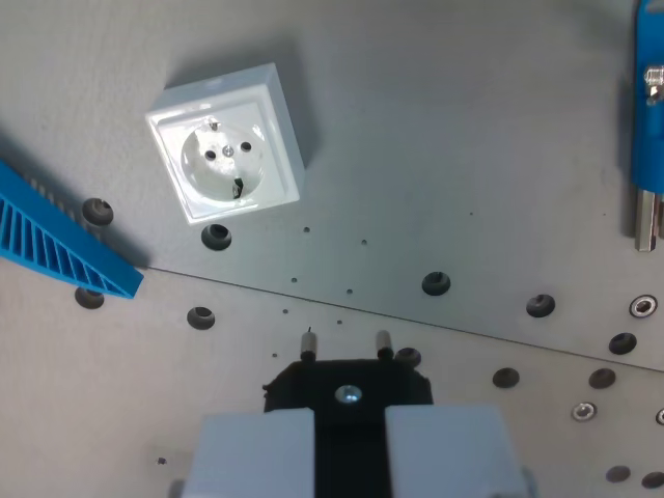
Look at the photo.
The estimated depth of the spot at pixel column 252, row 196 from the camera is 12.4 inches.
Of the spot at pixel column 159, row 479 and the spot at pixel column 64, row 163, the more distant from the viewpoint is the spot at pixel column 159, row 479.
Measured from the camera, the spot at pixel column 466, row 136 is 14.0 inches away.
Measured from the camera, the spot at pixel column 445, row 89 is 13.5 inches away.
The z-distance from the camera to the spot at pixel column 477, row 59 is 13.2 inches.
